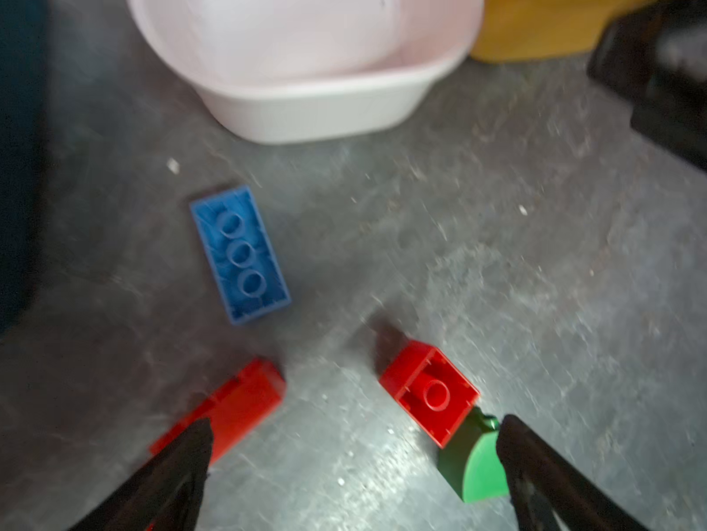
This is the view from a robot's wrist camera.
the surface at (624, 90) or the red lego near (430, 395) in front = The surface at (624, 90).
estimated depth of the green rounded lego near (477, 463) = 15.4 cm.
farther item, the surface at (575, 87) vs the surface at (485, 32) = The surface at (575, 87).
the surface at (589, 221) camera depth = 21.8 cm.
the surface at (265, 400) z-depth = 14.3 cm.
lens-to-surface at (93, 501) distance = 15.5 cm.
